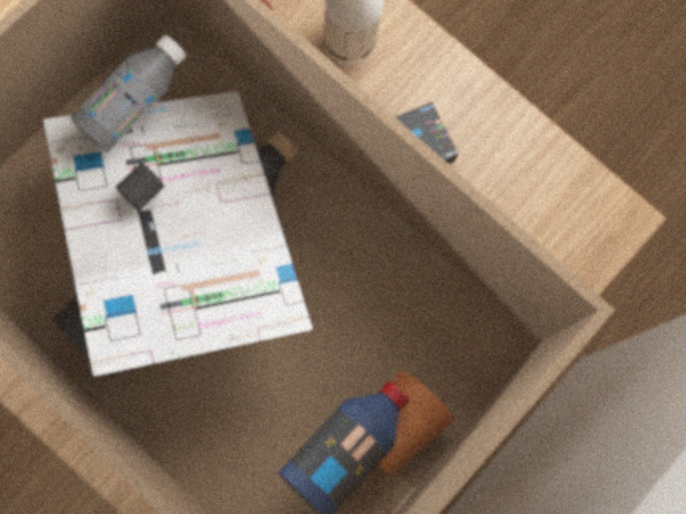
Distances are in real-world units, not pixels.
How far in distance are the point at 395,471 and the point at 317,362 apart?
148 millimetres

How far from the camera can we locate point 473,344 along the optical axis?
3.636 ft

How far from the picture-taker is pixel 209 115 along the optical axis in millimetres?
1081

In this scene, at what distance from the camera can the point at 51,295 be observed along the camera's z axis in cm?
109.8

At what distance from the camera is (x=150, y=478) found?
0.900 m

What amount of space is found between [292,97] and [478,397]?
1.258 feet

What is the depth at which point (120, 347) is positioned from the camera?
0.934 m

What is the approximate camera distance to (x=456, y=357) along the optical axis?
110.4 centimetres

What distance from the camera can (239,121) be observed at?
1082mm

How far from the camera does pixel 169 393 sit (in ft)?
3.548

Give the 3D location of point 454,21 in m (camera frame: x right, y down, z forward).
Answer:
(0.221, -0.468, 1.988)

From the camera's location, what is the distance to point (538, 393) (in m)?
0.882

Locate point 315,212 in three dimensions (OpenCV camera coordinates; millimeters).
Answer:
(-31, -51, 1132)

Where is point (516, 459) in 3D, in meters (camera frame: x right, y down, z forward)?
(0.275, 0.321, 1.602)
